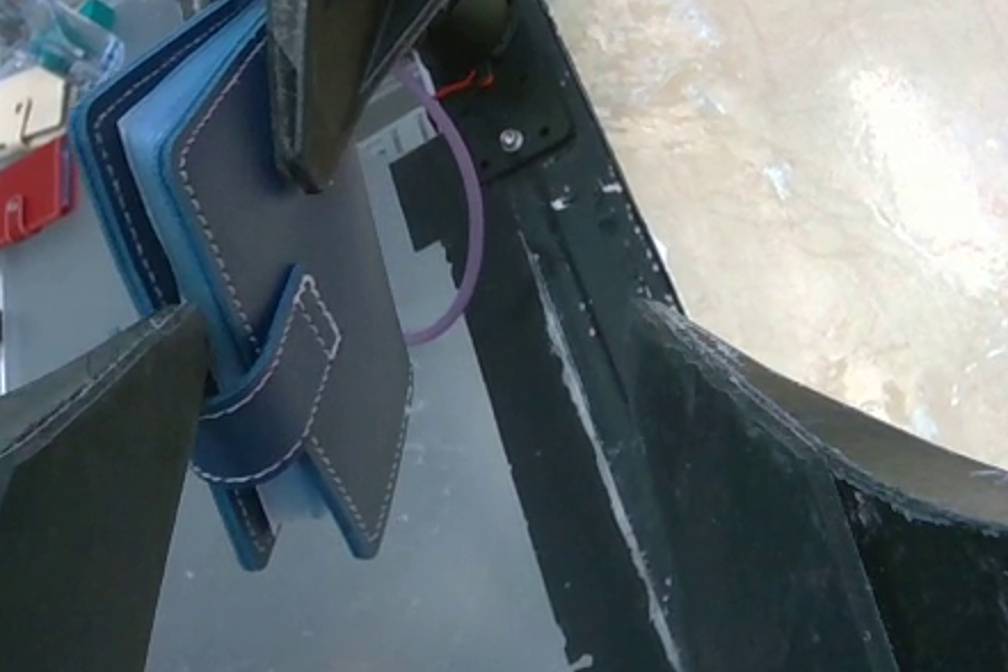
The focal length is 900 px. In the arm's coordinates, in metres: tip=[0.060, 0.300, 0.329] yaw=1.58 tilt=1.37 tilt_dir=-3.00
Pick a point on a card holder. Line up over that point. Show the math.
Card holder: at (298, 337)
Where the gripper would land: (790, 522)
Error right in the picture ≈ -0.026 m
Error up in the picture ≈ 0.002 m
Picture right, in the arm's axes = (cos(yaw), sin(yaw)) = (cos(1.58), sin(1.58)) = (-0.009, 1.000)
Picture up, in the arm's axes = (-sin(yaw), cos(yaw)) = (-1.000, -0.009)
Move = error right · picture right + error up · picture up = -0.026 · (-0.009, 1.000) + 0.002 · (-1.000, -0.009) = (-0.002, -0.026) m
Goal = tip + move = (0.060, 0.300) + (-0.002, -0.026) = (0.058, 0.274) m
Length of the move = √((-0.002)² + (-0.026)²) = 0.026 m
Lined up before moving (within 0.02 m)? 0.026 ≥ 0.02, so no
